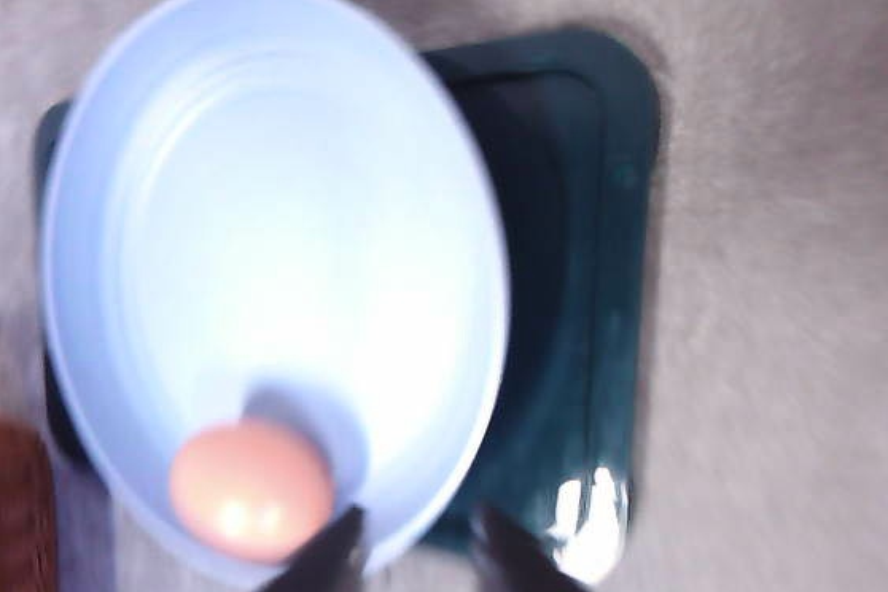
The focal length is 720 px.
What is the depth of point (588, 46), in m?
0.195
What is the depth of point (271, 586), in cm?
9.2
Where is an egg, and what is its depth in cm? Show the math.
Position in the image: (250, 482)
Endpoints: (221, 549), (282, 426)
Size in the image = sqrt((282 - 221)^2 + (549 - 426)^2) = 137 px
True size ≈ 4.7 cm
Distance = focal length * true size / size in the image = 720 * 4.7 / 137 = 24.7 cm
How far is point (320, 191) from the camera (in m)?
0.242
